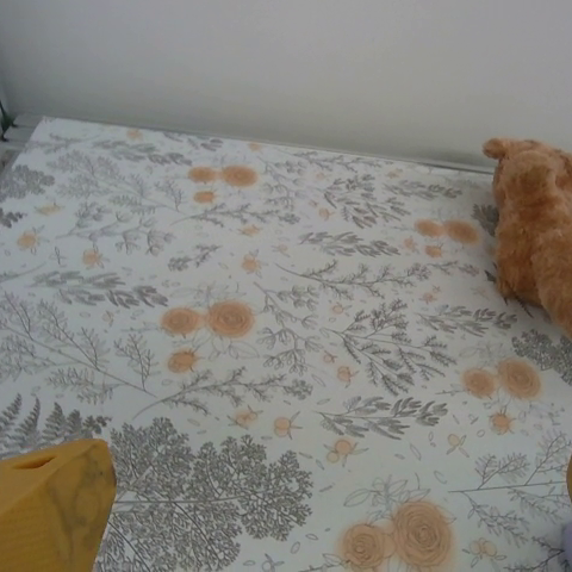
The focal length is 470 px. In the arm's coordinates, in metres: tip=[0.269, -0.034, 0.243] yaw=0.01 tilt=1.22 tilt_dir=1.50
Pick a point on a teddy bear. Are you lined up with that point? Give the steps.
Teddy bear: pixel (563, 256)
Spot straight below the gripper: below the image
Offset right in the image ≈ 0.233 m
Offset up in the image ≈ 0.264 m
Image right, in the arm's axes = (cos(yaw), sin(yaw)) = (cos(0.01), sin(0.01)) = (1.000, 0.010)
Image up, in the arm's axes = (-sin(yaw), cos(yaw)) = (-0.010, 1.000)
Move = offset right × image right + offset up × image up = 0.233 × (1.000, 0.010) + 0.264 × (-0.010, 1.000) = (0.230, 0.266) m
Target = tip + move = (0.269, -0.034) + (0.230, 0.266) = (0.499, 0.232) m
Length of the move = √(0.230² + 0.266²) = 0.352 m
Lined up (within 0.02 m)? 0.352 ≥ 0.02, so no
